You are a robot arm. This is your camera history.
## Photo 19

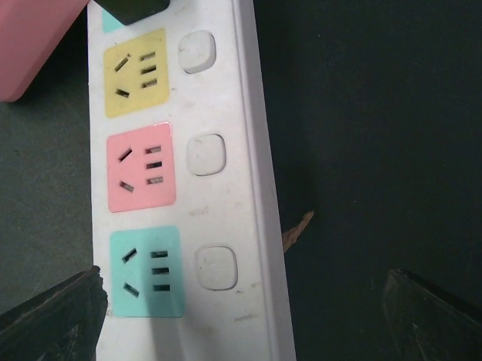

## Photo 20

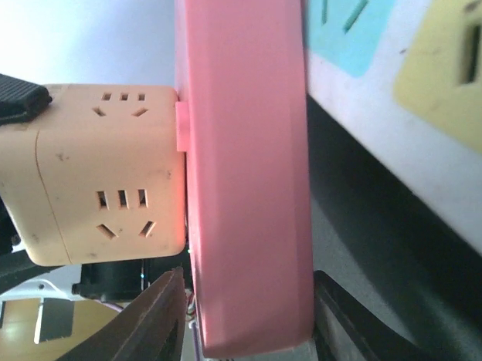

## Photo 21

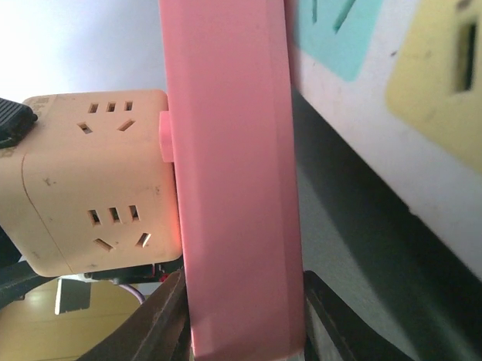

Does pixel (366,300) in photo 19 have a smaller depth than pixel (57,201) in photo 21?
no
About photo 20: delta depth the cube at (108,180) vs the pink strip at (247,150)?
around 2.1 centimetres
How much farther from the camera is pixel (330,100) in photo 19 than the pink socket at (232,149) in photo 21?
9.8 centimetres
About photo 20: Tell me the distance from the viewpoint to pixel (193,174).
around 7.4 centimetres
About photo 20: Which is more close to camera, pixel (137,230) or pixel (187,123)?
pixel (187,123)
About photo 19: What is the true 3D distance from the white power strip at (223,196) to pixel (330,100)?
around 9.6 centimetres
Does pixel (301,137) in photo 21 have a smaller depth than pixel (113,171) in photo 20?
no
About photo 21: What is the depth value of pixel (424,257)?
around 7.7 centimetres
